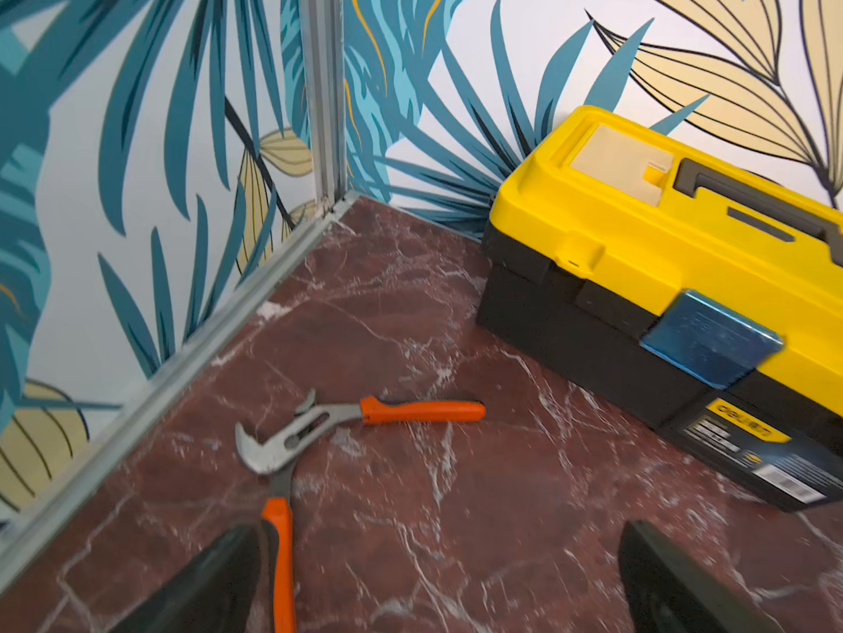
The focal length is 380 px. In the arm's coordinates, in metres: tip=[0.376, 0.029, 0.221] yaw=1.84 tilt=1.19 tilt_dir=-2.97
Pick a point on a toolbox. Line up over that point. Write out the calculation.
Toolbox: pixel (661, 266)
Where the gripper would land: (369, 621)
Offset right in the image ≈ 0.165 m
Offset up in the image ≈ 0.172 m
Image right, in the arm's axes = (cos(yaw), sin(yaw)) = (cos(1.84), sin(1.84)) = (-0.266, 0.964)
Image up, in the arm's axes = (-sin(yaw), cos(yaw)) = (-0.964, -0.266)
Move = offset right × image right + offset up × image up = 0.165 × (-0.266, 0.964) + 0.172 × (-0.964, -0.266) = (-0.210, 0.113) m
Goal = tip + move = (0.376, 0.029) + (-0.210, 0.113) = (0.166, 0.142) m
Length of the move = √((-0.210)² + 0.113²) = 0.238 m
Lined up to begin with (within 0.02 m)? 0.238 ≥ 0.02, so no
